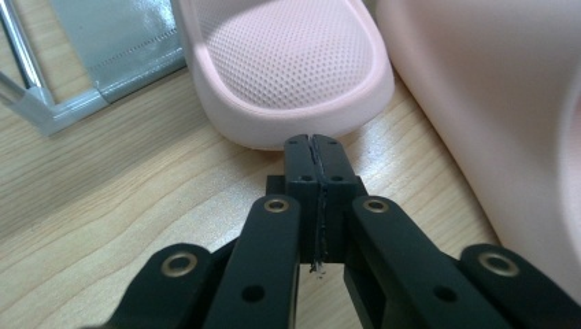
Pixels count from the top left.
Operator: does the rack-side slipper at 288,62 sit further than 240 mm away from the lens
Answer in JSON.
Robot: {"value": false}
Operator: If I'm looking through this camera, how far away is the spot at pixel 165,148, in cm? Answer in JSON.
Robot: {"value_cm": 15.3}
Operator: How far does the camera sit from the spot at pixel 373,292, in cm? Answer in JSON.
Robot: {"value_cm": 7.1}
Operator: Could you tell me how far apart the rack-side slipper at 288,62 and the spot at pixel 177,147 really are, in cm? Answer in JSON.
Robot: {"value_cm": 7.3}
